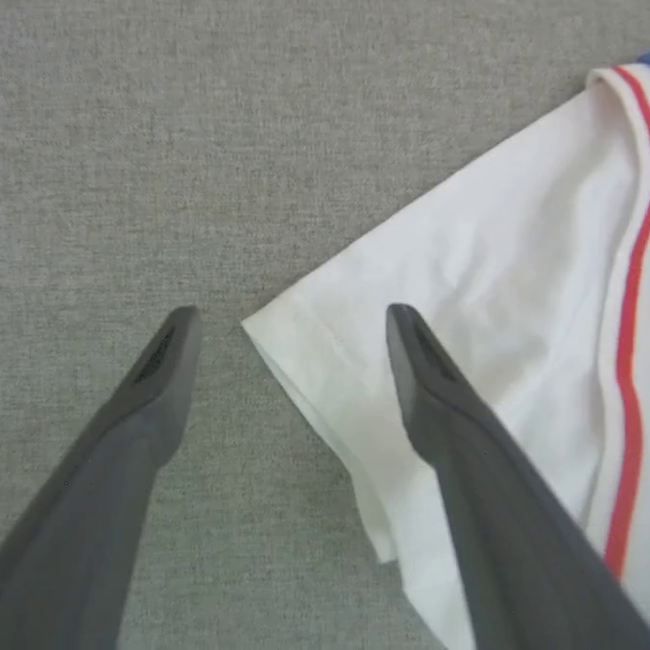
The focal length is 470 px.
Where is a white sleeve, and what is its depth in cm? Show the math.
Position in the image: (493, 254)
Edges: (414, 202), (597, 471)
Apparent size = √((597 - 414)² + (471 - 202)²) = 325 px
Real size ≈ 9.1 cm
Distance from the camera = focal length × real size / apparent size = 470 × 9.1 / 325 = 13.2 cm
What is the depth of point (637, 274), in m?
0.134
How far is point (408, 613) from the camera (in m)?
0.137
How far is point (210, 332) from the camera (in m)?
0.132
